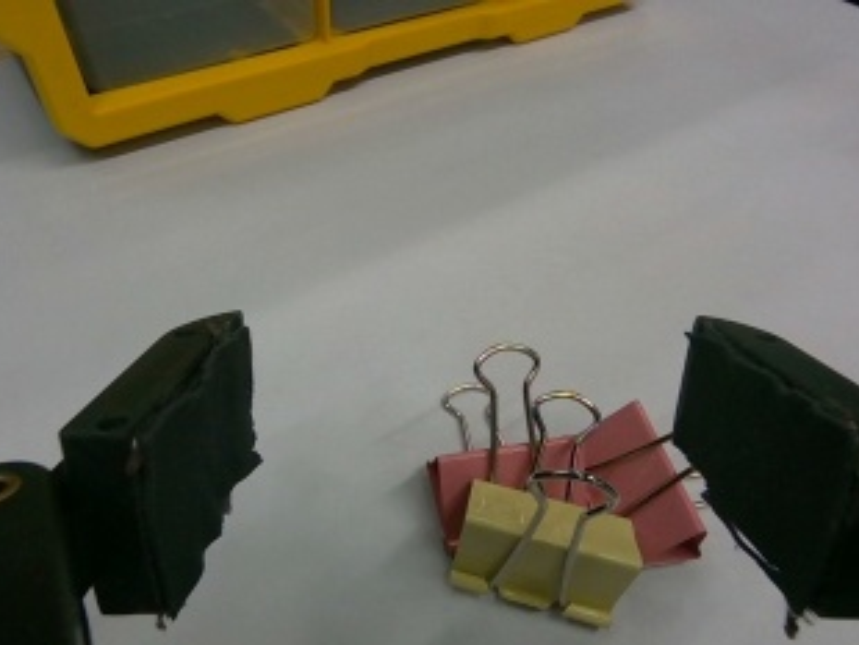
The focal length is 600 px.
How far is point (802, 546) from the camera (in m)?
0.07
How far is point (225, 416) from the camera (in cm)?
8.5
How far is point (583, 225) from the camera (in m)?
0.26
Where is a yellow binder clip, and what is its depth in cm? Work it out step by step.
Pixel: (563, 560)
Edges: (467, 515), (641, 563)
Size in pixels = √((641 - 467)² + (563 - 515)²) = 180 px
Physical size ≈ 4.1 cm
Depth = focal length · physical size / size in pixels = 600 · 4.1 / 180 = 13.7 cm
